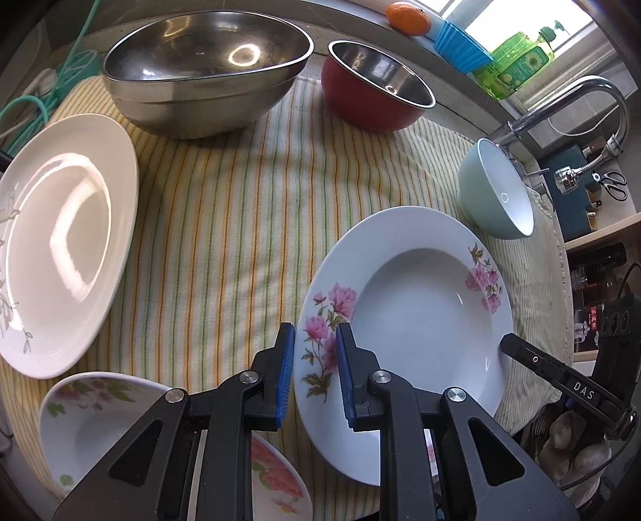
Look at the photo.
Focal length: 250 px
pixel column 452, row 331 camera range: 17.2 centimeters
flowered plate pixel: column 417, row 316
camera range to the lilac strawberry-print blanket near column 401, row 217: not in this picture
